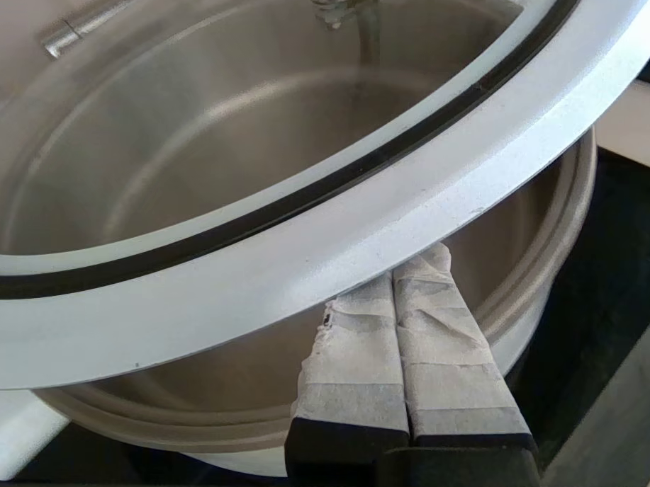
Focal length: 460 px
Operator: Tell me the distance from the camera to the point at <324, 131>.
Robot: roughly 372 millimeters
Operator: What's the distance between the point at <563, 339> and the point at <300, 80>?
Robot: roughly 274 millimeters
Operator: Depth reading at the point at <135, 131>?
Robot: roughly 345 millimeters
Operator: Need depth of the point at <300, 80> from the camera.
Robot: roughly 380 millimeters
